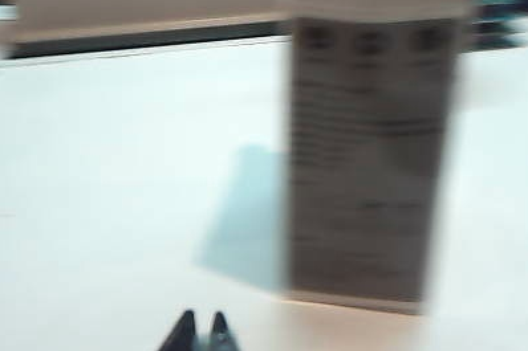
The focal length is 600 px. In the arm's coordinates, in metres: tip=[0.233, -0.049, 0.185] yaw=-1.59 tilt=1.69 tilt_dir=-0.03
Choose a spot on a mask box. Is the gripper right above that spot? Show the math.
Mask box: at (373, 117)
Going straight down, the gripper lands: below the image
Gap right in the image ≈ 0.057 m
Gap up in the image ≈ 0.169 m
Image right, in the arm's axes = (cos(yaw), sin(yaw)) = (cos(-1.59), sin(-1.59)) = (-0.019, -1.000)
Image up, in the arm's axes = (-sin(yaw), cos(yaw)) = (1.000, -0.019)
Move = gap right × image right + gap up × image up = 0.057 × (-0.019, -1.000) + 0.169 × (1.000, -0.019) = (0.168, -0.060) m
Goal = tip + move = (0.233, -0.049) + (0.168, -0.060) = (0.401, -0.109) m
Distance to move = √(0.168² + (-0.060)²) = 0.178 m
Lined up (within 0.02 m)? 0.178 ≥ 0.02, so no
